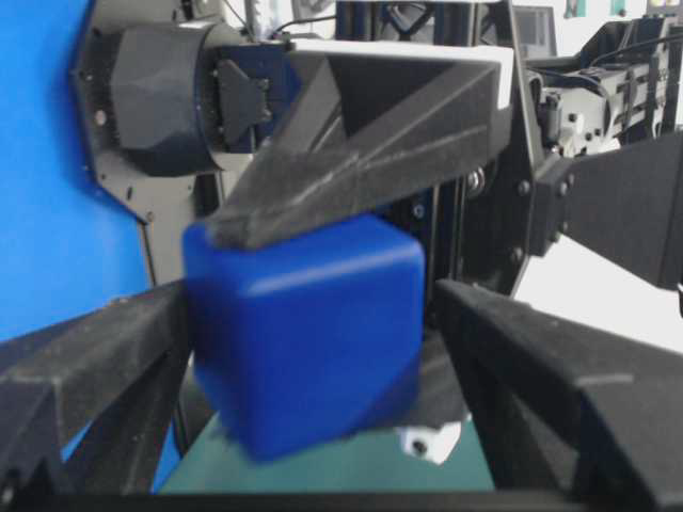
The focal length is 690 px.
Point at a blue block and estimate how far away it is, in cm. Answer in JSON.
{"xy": [306, 322], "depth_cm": 12.5}
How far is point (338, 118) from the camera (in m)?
0.19
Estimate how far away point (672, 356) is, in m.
0.10
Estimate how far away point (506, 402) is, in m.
0.13
